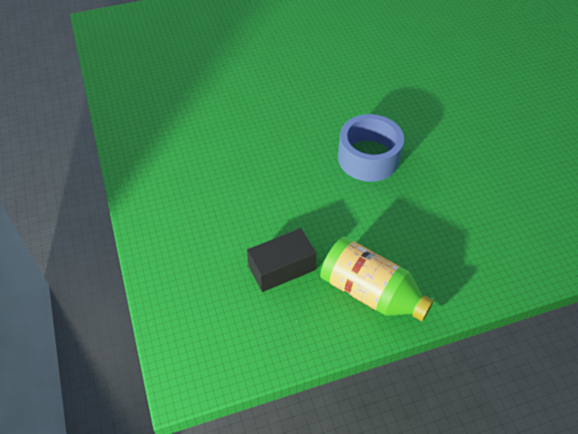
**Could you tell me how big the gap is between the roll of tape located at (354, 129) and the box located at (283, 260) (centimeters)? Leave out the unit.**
15

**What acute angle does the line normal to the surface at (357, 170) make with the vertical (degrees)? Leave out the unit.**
90

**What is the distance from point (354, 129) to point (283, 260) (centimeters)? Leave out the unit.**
28

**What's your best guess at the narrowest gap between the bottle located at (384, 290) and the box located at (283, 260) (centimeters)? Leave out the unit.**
2

